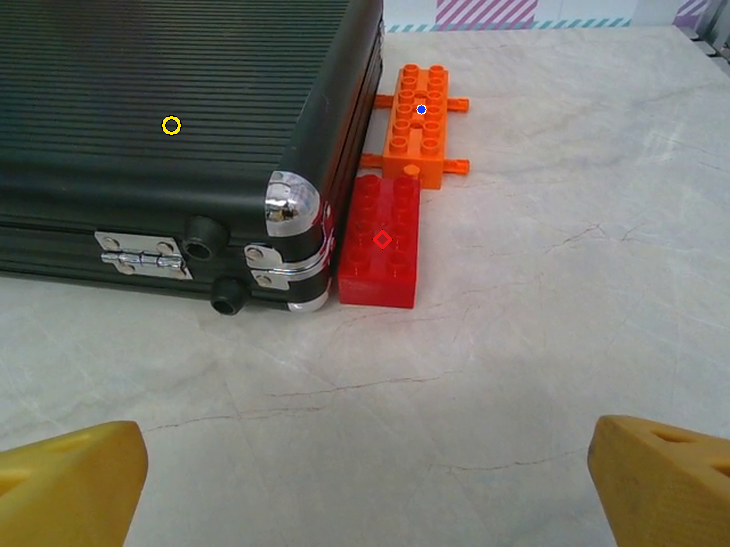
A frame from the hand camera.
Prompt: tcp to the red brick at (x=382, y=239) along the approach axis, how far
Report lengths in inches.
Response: 4.4

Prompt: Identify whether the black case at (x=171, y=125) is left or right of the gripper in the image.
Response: left

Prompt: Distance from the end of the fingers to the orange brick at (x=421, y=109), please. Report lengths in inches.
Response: 8.3

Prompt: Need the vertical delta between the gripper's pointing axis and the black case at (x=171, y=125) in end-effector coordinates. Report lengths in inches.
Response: up by 1.9

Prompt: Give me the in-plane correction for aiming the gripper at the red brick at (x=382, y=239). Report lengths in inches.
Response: right by 0.3; up by 0.1

